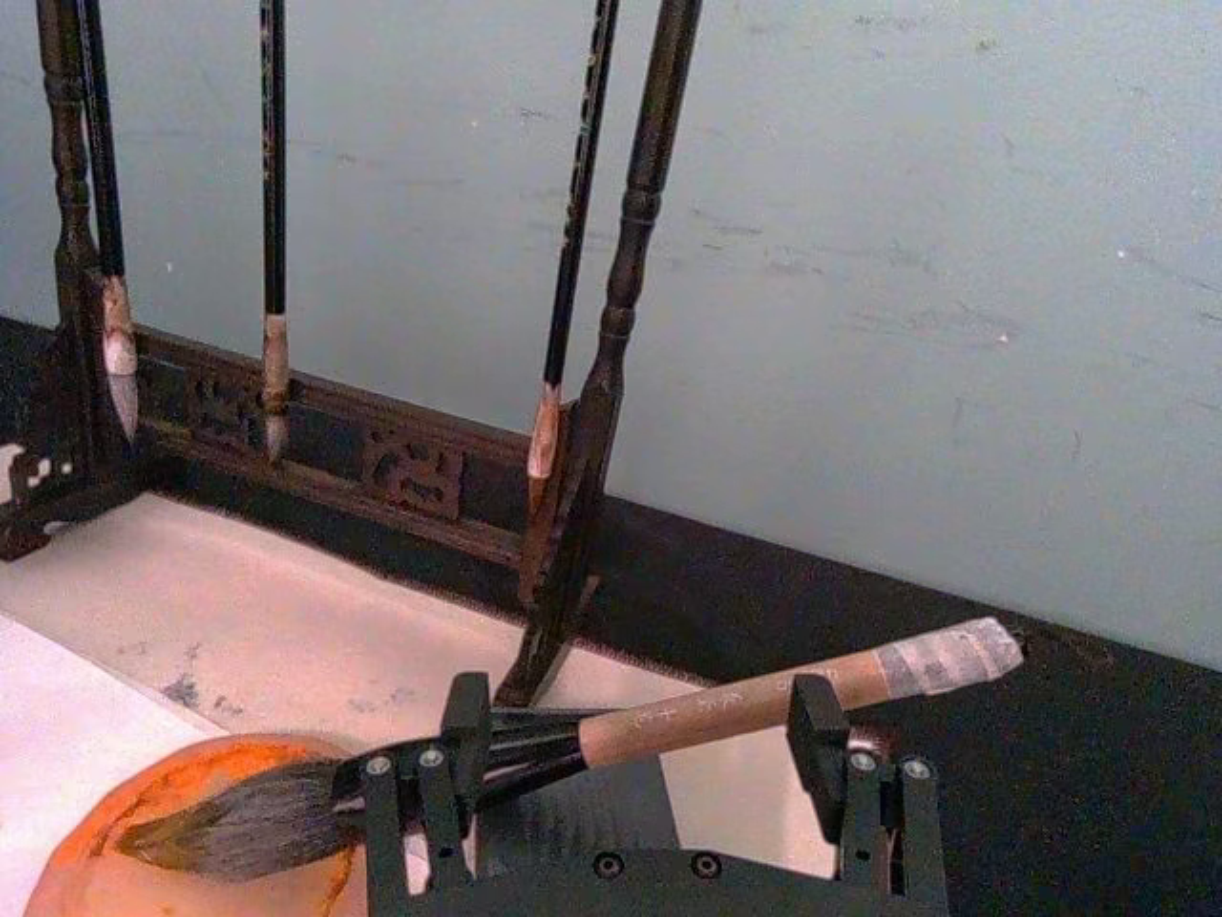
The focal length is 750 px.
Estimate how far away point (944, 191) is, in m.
0.378
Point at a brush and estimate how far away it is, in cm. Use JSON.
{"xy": [277, 820], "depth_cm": 20.9}
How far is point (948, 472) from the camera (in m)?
0.431
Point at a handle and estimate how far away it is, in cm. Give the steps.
Pixel: (965, 654)
Edges: (582, 751), (1015, 641)
Size in pixels = √((1015 − 582)² + (751 − 641)²) = 447 px
Physical size ≈ 11.4 cm
Distance from the camera = focal length × physical size / size in pixels = 750 × 11.4 / 447 = 19.1 cm
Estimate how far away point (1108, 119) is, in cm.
34.6
